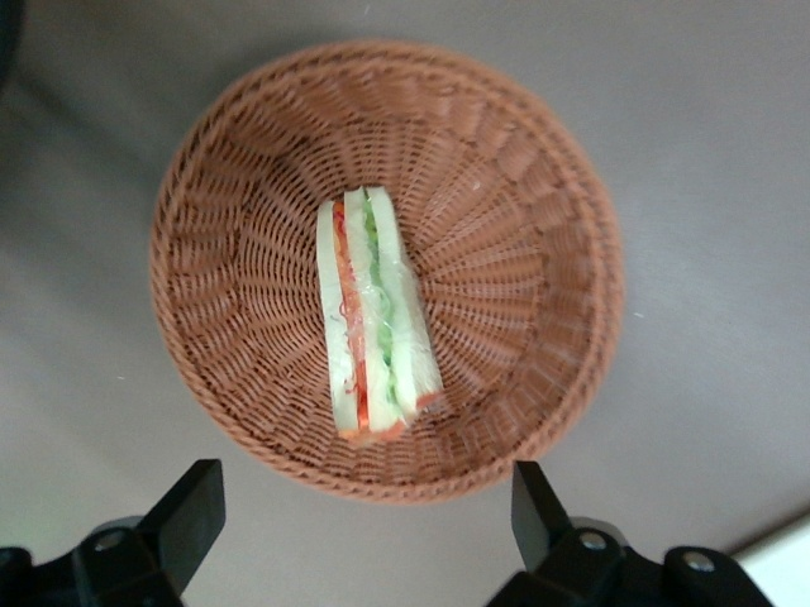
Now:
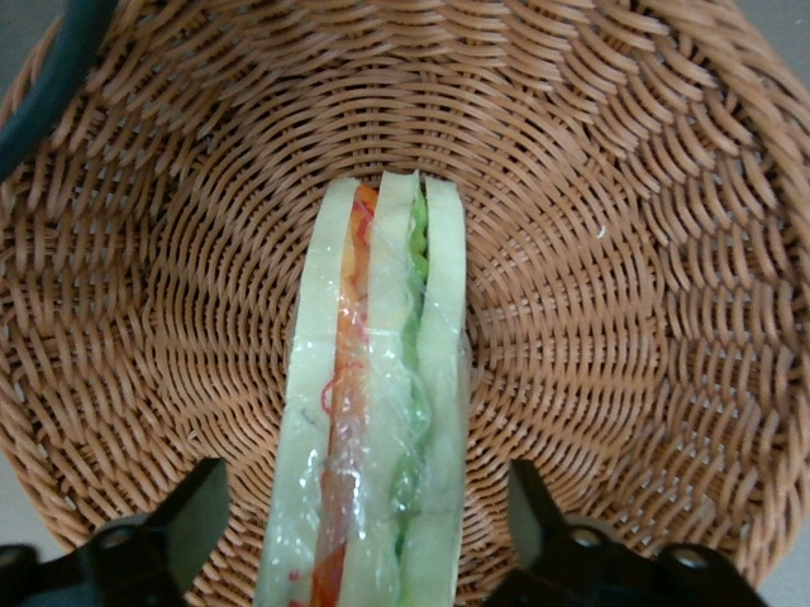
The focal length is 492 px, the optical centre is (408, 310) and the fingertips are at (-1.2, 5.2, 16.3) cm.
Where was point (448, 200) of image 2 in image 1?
[381, 197]
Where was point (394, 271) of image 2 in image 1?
[360, 243]
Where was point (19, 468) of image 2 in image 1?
[187, 379]
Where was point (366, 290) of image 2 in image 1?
[348, 256]
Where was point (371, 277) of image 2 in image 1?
[349, 249]
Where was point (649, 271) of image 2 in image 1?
[513, 198]
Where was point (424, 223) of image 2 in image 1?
[371, 213]
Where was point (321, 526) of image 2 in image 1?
[352, 361]
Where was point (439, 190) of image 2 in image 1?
[375, 193]
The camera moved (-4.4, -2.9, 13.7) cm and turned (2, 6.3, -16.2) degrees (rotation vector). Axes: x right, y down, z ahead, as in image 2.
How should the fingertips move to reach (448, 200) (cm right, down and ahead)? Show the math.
Match in image 1: (381, 197)
Lens distortion: small
Corrected for the turn = (381, 197) rotated by (-2, -6.3, 16.2) degrees = (358, 203)
Disparity in x = 358 - 448 = -90 px
Pixels from centre = 358 - 408 = -50 px
Depth = (focal length * move right - pixels from centre * move ahead) / disparity = (492 * (-4.4) - (-50) * 13.7) / (-90) = (-2164.8 - (-685)) / (-90) = -1479.8 / (-90) = 16.4 cm
Right of the camera = (x - centre x) * depth / focal length = (448 - 408) * 16.4 / 492 = 1.3 cm
Down from the camera = (y - centre y) * depth / focal length = (200 - 310) * 16.4 / 492 = -3.7 cm
Offset = (right, down, depth) - fingertips = (1.3, -3.7, 16.4) - (-1.2, 5.2, 16.3) = (2.5, -8.9, 0.1) cm
Would closing now pinch that exact spot? no
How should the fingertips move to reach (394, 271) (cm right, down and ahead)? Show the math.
Match in image 1: (360, 243)
Lens distortion: small
Corrected for the turn = (360, 243) rotated by (-2, -6.3, 16.2) degrees = (324, 241)
Disparity in x = 324 - 394 = -70 px
Pixels from centre = 324 - 408 = -84 px
Depth = (focal length * move right - pixels from centre * move ahead) / disparity = (492 * (-4.4) - (-84) * 13.7) / (-70) = (-2164.8 - (-1150.8)) / (-70) = -1014 / (-70) = 14.5 cm
Right of the camera = (x - centre x) * depth / focal length = (394 - 408) * 14.5 / 492 = -0.4 cm
Down from the camera = (y - centre y) * depth / focal length = (271 - 310) * 14.5 / 492 = -1.1 cm
Offset = (right, down, depth) - fingertips = (-0.4, -1.1, 14.5) - (-1.2, 5.2, 16.3) = (0.8, -6.3, -1.8) cm
Would closing now pinch that exact spot? no
